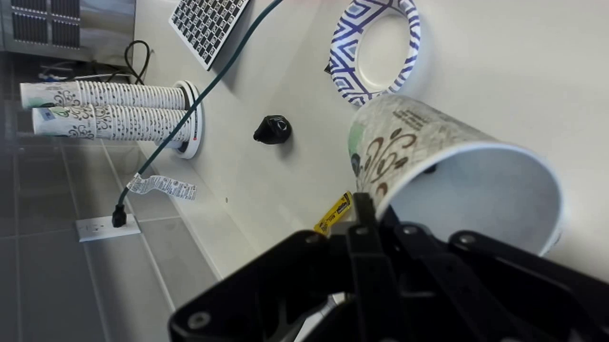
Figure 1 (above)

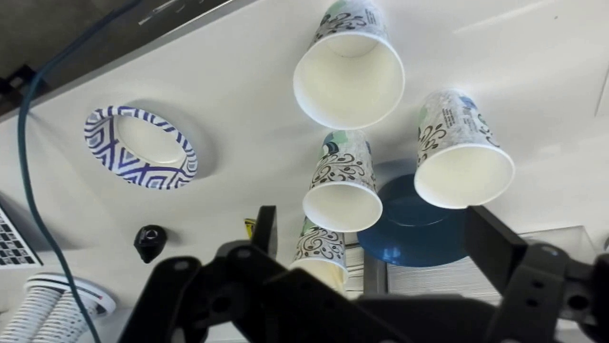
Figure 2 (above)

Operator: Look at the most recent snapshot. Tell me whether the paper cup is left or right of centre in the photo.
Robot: right
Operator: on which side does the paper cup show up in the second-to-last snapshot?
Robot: left
